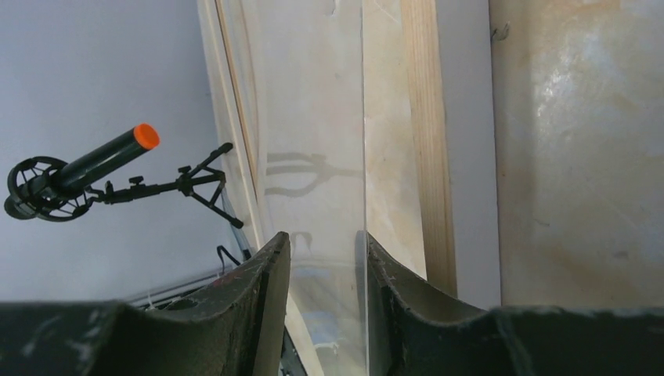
less depth (the spot at [586, 100] vs the spot at [135, 37]) ... the spot at [586, 100]
deeper of the spot at [614, 23] and the spot at [240, 131] ... the spot at [240, 131]
lens-to-spot at [429, 88] distance ... 9.9 centimetres
